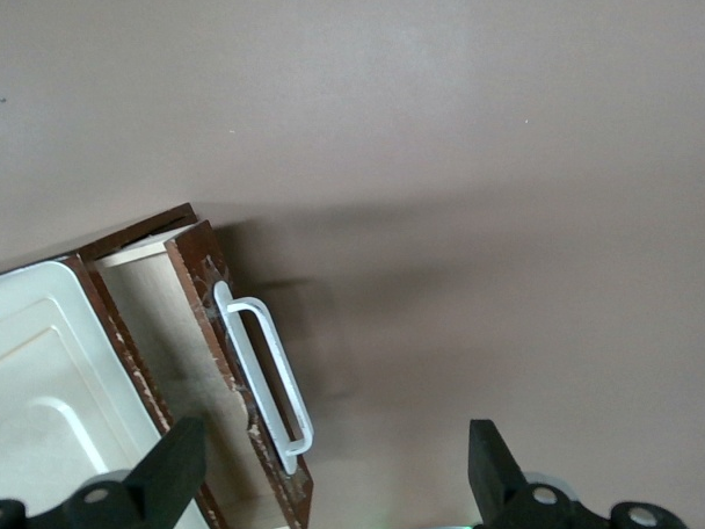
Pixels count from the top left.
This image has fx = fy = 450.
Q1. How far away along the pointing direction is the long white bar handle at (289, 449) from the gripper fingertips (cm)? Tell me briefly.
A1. 25.4 centimeters from the fingertips.

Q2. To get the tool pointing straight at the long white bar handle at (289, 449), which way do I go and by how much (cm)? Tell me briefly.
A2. It needs 6.3 centimeters to the left and 18.0 centimeters down.

